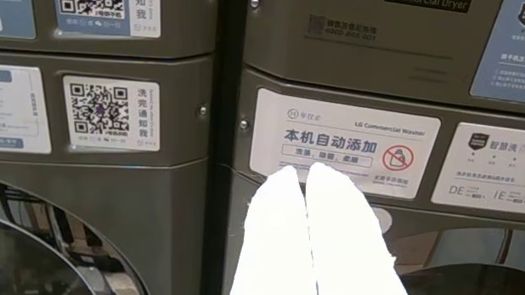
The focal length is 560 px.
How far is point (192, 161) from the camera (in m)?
0.658
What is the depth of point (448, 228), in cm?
64.6
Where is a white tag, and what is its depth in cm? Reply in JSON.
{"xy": [370, 142], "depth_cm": 58.3}
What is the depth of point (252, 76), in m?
0.570
